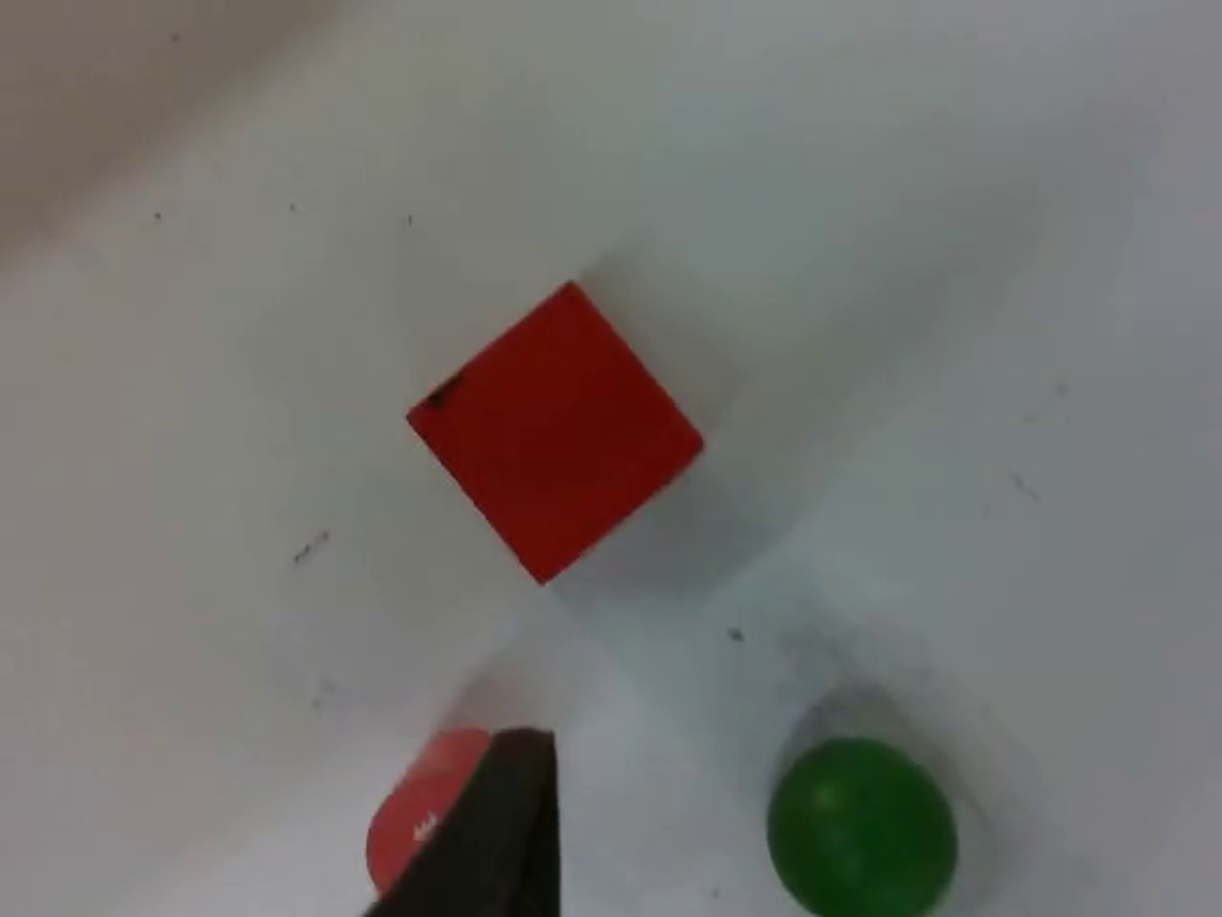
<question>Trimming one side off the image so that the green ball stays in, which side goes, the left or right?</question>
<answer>Left.</answer>
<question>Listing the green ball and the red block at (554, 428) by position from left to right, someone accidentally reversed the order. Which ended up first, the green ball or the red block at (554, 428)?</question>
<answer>The green ball.</answer>
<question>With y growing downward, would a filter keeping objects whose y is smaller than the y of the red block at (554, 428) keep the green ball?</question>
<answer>No.</answer>
